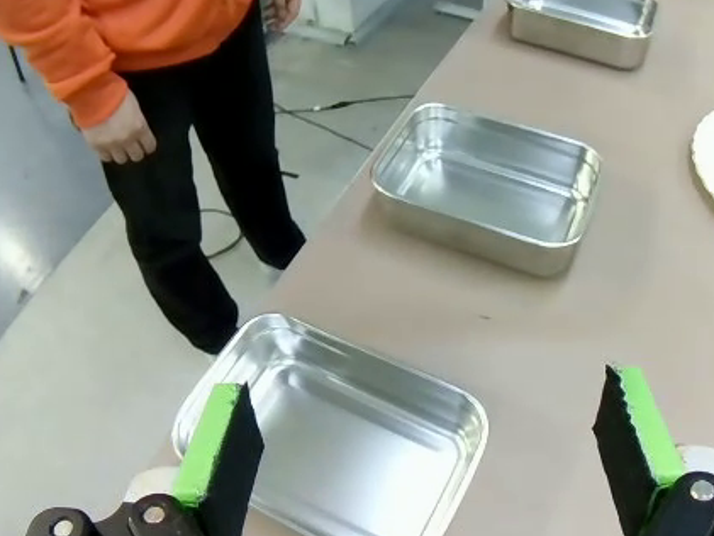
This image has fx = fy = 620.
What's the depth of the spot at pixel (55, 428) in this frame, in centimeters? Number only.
137
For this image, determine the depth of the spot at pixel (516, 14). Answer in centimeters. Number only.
68
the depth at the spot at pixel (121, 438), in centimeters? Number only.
135
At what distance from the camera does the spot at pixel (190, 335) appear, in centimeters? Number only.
136
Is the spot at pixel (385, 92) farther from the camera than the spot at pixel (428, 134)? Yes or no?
yes
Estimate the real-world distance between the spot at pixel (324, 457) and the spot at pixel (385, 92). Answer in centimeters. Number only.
174
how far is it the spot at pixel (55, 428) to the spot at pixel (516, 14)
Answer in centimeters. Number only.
136
